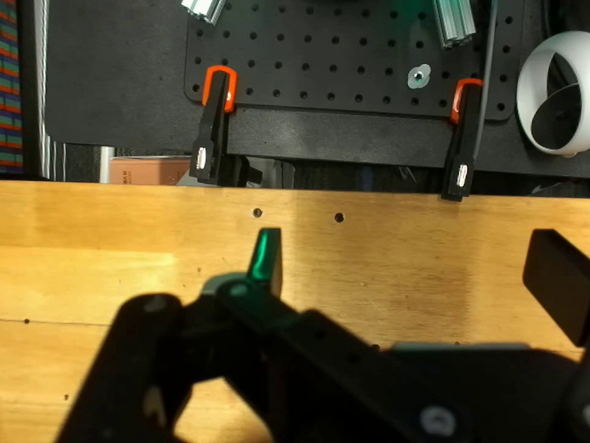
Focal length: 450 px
- Let me know the depth of the surface at (402, 114).
- 0.421 metres
- Depth to the surface at (190, 240), please.
- 0.473 metres
- How far back from the lens is the surface at (460, 405)?
- 0.071 metres
- What's the camera depth reading for the surface at (329, 216)?
- 0.448 metres
- At what distance from the camera does the surface at (315, 147) appear?
- 0.441 metres
